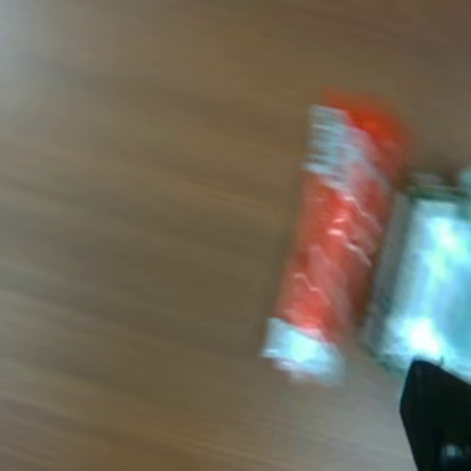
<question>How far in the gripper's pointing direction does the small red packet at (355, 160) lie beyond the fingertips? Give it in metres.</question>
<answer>0.163 m</answer>
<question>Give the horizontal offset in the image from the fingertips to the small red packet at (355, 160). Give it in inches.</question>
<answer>right 3.7 in</answer>
